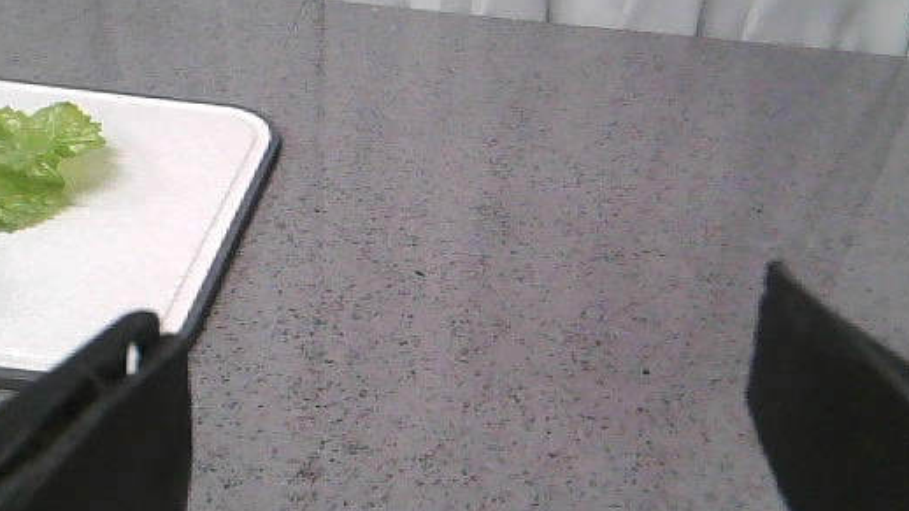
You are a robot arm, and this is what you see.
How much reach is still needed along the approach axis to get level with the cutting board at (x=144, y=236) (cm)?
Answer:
31.1 cm
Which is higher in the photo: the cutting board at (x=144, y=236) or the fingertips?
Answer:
the cutting board at (x=144, y=236)
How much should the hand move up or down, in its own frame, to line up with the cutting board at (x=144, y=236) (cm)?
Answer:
down: 14.3 cm
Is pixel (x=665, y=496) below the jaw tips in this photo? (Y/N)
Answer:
Y
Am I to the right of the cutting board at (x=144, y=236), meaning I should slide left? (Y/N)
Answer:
Y
